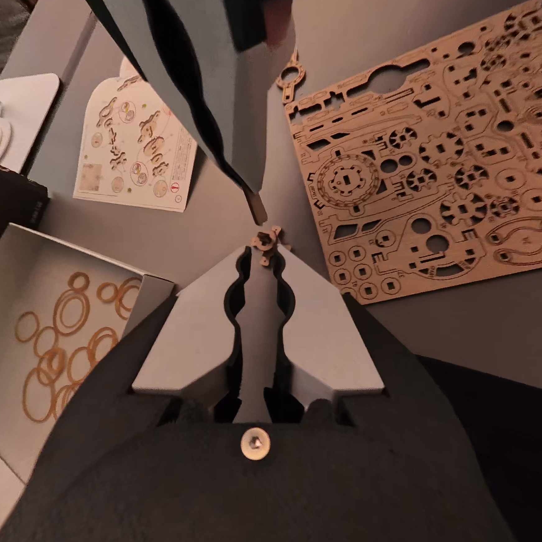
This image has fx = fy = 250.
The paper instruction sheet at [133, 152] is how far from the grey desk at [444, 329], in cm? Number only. 27.7
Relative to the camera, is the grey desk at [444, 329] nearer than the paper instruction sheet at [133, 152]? yes
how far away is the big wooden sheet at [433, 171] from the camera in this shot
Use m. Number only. 0.158
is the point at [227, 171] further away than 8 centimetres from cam yes
